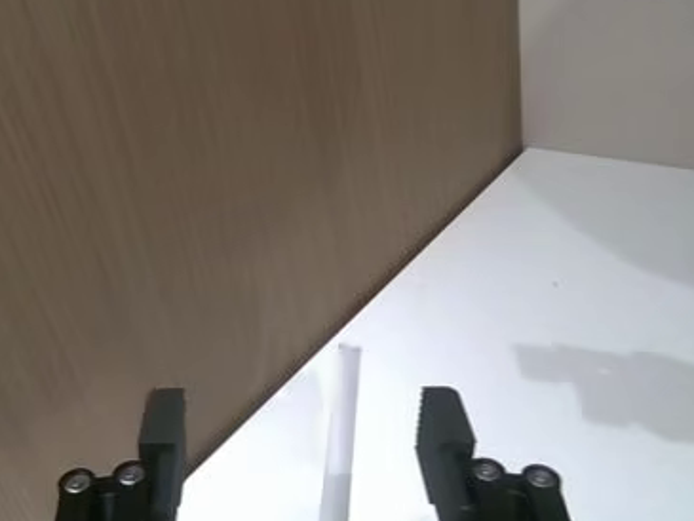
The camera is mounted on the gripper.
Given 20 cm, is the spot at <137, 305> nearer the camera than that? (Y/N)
N
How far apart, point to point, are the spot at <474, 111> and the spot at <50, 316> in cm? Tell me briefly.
42.0 cm
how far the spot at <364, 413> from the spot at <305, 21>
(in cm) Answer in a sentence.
The distance is about 24.1 cm.
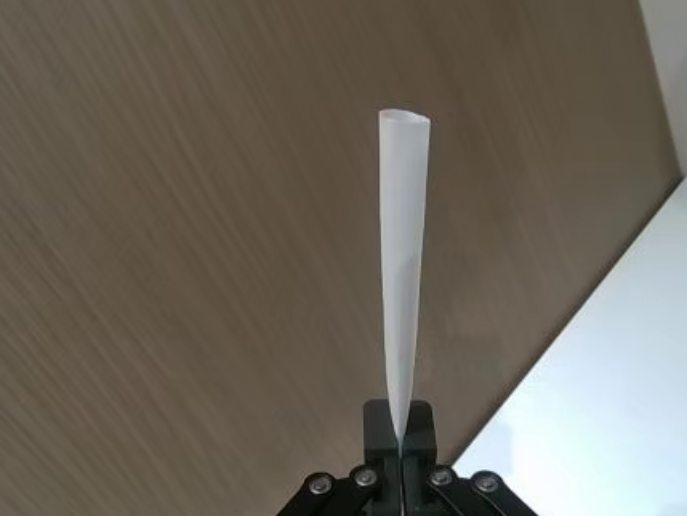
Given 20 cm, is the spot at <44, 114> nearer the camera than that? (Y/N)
N
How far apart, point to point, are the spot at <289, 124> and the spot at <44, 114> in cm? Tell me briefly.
13.1 cm
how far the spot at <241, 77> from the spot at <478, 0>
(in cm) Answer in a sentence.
The distance is about 20.9 cm.
